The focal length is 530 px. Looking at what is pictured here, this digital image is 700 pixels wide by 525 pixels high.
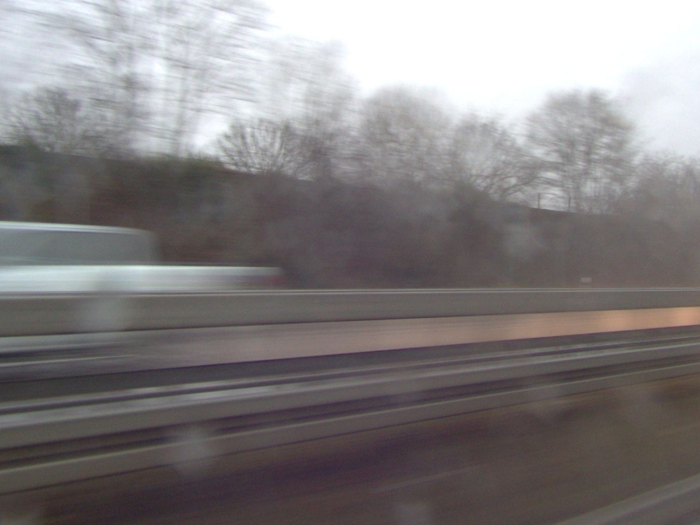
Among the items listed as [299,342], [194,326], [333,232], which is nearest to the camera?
[194,326]

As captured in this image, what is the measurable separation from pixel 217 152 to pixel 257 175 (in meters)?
3.56

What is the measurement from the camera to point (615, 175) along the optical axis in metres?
32.1

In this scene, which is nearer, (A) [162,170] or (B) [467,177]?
(A) [162,170]

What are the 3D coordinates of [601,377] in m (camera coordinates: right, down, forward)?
(2.19, 0.96, 4.59)

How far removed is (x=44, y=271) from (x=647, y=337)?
652cm

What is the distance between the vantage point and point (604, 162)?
31.5 meters

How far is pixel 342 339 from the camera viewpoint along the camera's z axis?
3.80 meters

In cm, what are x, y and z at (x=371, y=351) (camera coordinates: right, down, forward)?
(17, 69, 427)

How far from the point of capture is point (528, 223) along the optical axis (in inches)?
1256

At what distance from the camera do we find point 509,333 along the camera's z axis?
5.17 m

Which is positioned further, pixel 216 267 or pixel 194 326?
pixel 216 267

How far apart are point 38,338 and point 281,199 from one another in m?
19.3

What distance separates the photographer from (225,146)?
24.5 meters

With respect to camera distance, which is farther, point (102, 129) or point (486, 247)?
point (486, 247)

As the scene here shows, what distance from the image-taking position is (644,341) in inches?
207

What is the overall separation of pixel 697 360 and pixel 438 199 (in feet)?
71.6

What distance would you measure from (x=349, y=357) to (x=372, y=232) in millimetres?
23526

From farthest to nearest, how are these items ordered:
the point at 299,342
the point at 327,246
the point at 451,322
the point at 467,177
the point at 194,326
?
the point at 467,177 > the point at 327,246 > the point at 451,322 > the point at 299,342 > the point at 194,326

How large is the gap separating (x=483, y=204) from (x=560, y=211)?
1249 cm

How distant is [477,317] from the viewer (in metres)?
4.20

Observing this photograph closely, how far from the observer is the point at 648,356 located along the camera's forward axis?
508 cm

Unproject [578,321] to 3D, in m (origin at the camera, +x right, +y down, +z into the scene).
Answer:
(2.15, 0.54, 4.98)
